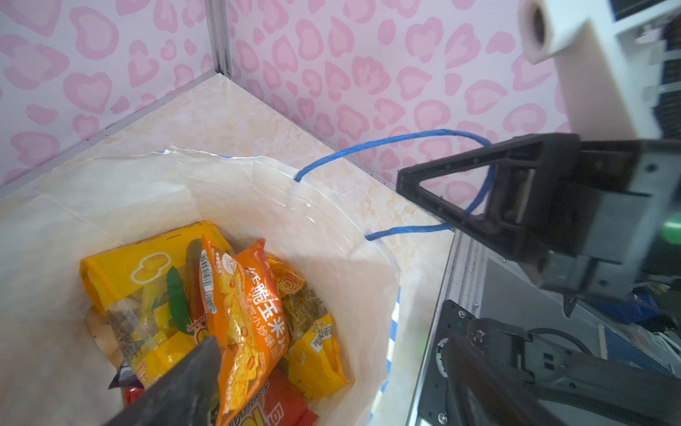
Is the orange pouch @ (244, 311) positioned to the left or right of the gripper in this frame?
Left
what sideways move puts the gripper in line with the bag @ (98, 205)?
Left by 17.9 cm
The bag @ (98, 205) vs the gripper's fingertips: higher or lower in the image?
Higher
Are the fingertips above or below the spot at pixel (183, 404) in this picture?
Above
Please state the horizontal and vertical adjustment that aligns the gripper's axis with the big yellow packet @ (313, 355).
Left by 1.8 cm and down by 16.1 cm
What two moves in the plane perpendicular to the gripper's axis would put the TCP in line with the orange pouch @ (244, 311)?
Left by 7.2 cm and down by 7.4 cm
